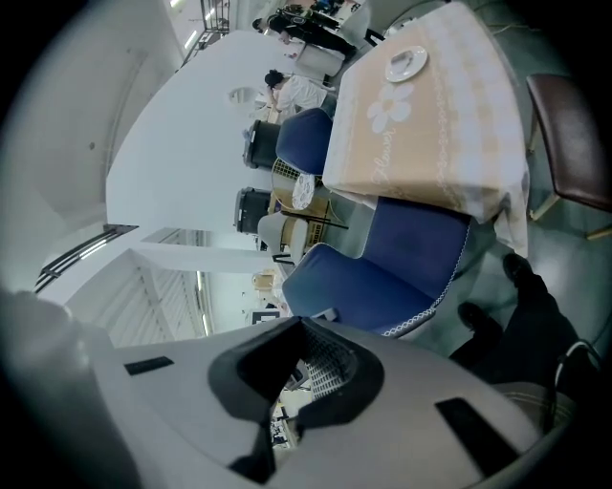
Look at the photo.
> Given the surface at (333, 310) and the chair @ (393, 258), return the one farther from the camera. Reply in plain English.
Of the surface at (333, 310) and the chair @ (393, 258), the one sitting further away is the chair @ (393, 258).
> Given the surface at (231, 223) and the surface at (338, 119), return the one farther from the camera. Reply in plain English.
Of the surface at (231, 223) and the surface at (338, 119), the one sitting further away is the surface at (231, 223).
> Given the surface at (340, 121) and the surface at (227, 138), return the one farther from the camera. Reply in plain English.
Of the surface at (340, 121) and the surface at (227, 138), the one sitting further away is the surface at (227, 138).
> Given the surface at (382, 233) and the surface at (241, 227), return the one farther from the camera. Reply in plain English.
Of the surface at (382, 233) and the surface at (241, 227), the one sitting further away is the surface at (241, 227).
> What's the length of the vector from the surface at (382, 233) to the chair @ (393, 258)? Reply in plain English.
Between the surface at (382, 233) and the chair @ (393, 258), the distance is 4.6 inches.
